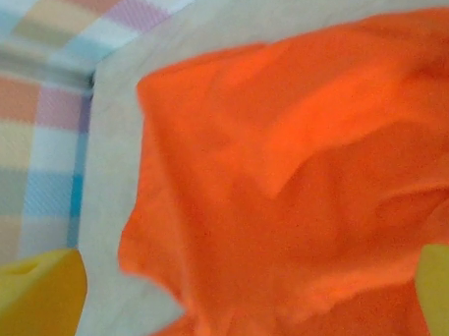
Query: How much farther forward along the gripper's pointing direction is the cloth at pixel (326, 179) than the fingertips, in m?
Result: 0.208 m
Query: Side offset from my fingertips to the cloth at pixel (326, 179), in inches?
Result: 2.7 in right
